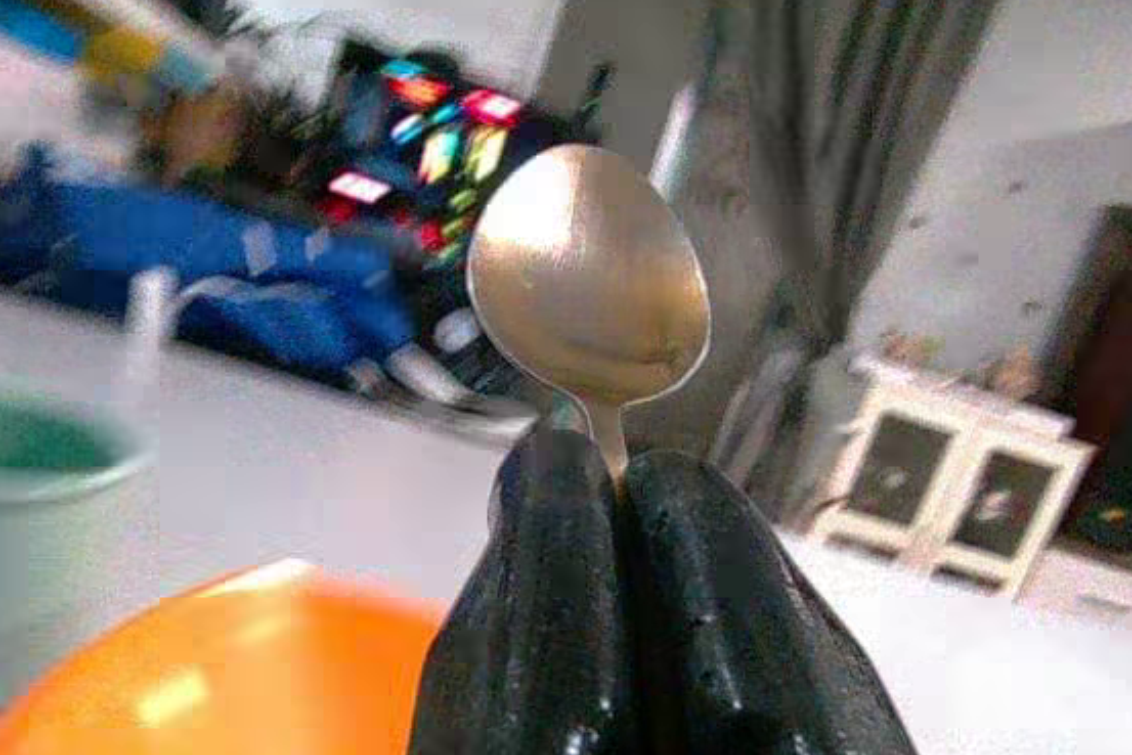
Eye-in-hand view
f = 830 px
the spoon, width
Measure in centimetres. Tell me briefly.
Answer: Side to side, the width of the spoon is about 4.3cm.
Tell me the distance from the viewpoint to the spoon. Measure in centimetres. Tell me briefly.
Answer: From the lens, the spoon is about 13.2cm away.
